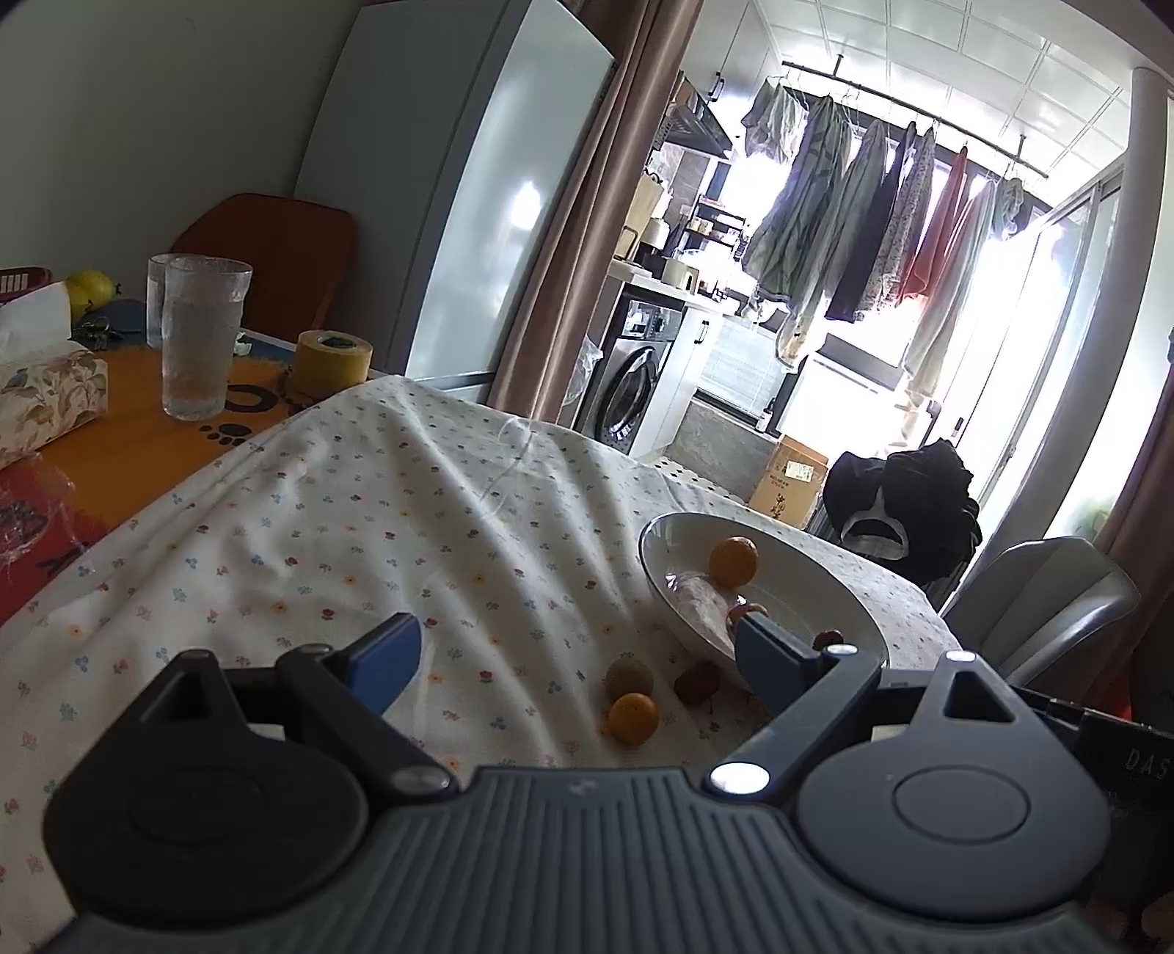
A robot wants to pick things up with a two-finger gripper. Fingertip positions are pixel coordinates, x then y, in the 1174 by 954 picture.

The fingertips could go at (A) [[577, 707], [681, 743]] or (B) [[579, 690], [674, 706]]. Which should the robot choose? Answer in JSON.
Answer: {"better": "A", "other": "slips"}

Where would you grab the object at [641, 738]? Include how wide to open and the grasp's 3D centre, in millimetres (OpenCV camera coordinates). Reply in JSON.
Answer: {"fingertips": [[566, 704], [690, 745]], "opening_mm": 67, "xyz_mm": [26, 117, 252]}

